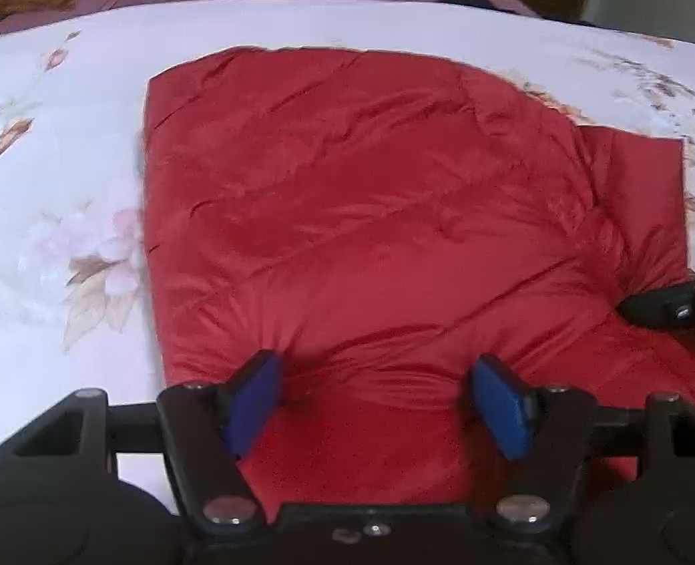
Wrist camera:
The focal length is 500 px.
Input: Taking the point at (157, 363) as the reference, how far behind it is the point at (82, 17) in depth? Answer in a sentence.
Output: The depth of the point at (82, 17) minus the depth of the point at (157, 363) comes out to 24.8 centimetres.
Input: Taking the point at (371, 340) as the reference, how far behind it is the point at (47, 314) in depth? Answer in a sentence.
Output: The depth of the point at (47, 314) minus the depth of the point at (371, 340) comes out to 6.0 centimetres.
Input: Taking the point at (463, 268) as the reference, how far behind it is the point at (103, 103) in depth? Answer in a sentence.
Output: The depth of the point at (103, 103) minus the depth of the point at (463, 268) comes out to 18.2 centimetres.
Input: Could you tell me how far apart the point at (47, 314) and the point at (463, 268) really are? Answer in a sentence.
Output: The straight-line distance between the point at (47, 314) and the point at (463, 268) is 19.1 centimetres.
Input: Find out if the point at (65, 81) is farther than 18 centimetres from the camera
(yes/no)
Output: yes
